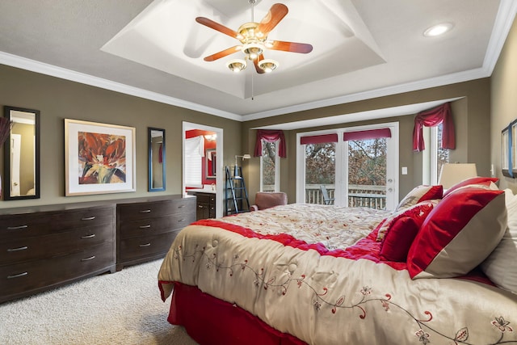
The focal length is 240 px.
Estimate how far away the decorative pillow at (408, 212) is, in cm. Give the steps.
Opposite edges: (377, 233), (440, 199)
Physical size ~ 40.4 cm
Apparent size = sqrt((440 - 377)**2 + (233 - 199)**2) = 72 px
Depth = focal length * physical size / apparent size = 240 * 40.4 / 72 = 134.7 cm
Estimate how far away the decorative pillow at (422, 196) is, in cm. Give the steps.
Opposite edges: (398, 203), (443, 191)
Physical size ~ 37.7 cm
Apparent size = sqrt((443 - 398)**2 + (203 - 191)**2) = 47 px
Depth = focal length * physical size / apparent size = 240 * 37.7 / 47 = 192.5 cm
